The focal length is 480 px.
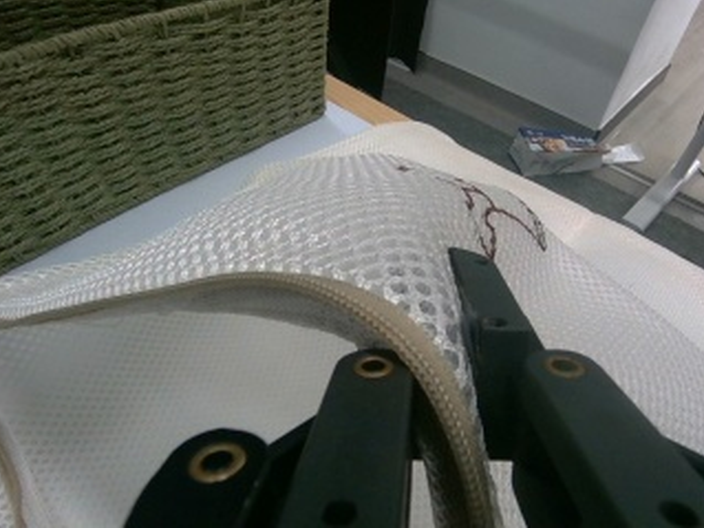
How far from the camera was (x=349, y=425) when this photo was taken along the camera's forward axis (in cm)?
6.2

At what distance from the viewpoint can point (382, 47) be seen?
143.1 cm

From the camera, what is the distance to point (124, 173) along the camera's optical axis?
0.33 metres

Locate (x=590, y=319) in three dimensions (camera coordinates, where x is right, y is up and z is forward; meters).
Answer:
(0.109, -0.025, 0.210)

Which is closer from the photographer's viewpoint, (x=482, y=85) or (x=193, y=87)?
(x=193, y=87)

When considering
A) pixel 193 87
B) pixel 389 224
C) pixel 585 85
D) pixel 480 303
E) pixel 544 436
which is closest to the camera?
pixel 544 436

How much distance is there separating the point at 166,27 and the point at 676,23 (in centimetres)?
182.7

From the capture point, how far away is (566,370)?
0.227ft

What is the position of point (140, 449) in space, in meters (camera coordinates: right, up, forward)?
(-0.096, -0.085, 0.227)

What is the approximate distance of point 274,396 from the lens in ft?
0.82

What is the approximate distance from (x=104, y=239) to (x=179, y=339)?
5.13 inches

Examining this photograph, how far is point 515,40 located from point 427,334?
5.448 ft

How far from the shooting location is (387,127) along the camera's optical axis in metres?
0.42

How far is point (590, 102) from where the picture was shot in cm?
143.2

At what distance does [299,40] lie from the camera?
0.37m

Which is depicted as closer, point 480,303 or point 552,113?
point 480,303

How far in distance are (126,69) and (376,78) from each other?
131.0 cm

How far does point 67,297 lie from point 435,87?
5.632 ft

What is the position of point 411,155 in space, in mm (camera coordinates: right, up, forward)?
(50, 89, 391)

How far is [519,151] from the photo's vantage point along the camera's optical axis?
55.29 inches

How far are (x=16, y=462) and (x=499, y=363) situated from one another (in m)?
0.23

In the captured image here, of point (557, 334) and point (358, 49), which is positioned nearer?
point (557, 334)

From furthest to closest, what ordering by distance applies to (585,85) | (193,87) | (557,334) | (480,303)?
(585,85) > (193,87) > (557,334) > (480,303)
